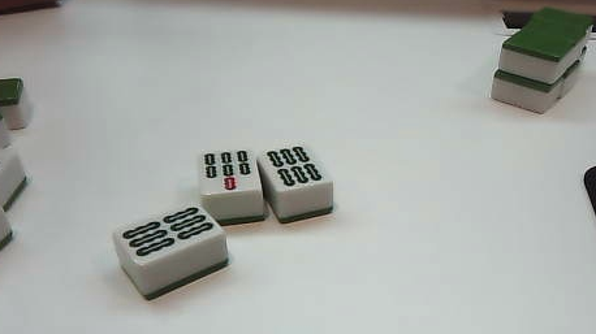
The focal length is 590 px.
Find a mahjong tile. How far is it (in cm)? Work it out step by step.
Position in the image: (169, 248)
Edge pixels: (124, 268), (219, 226)
Size in pixels = sqrt((219 - 124)^2 + (268 - 226)^2) = 104 px
Actual size: about 4.7 cm
Distance from the camera = focal length * actual size / size in pixels = 590 * 4.7 / 104 = 26.7 cm
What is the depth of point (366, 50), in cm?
52.5
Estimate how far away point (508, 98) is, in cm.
45.2
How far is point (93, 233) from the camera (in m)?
0.312
